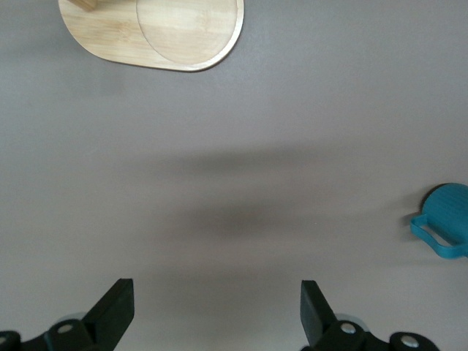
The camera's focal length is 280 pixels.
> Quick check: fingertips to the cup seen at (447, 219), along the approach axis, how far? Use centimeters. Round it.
19 cm
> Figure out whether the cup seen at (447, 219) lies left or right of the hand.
Right
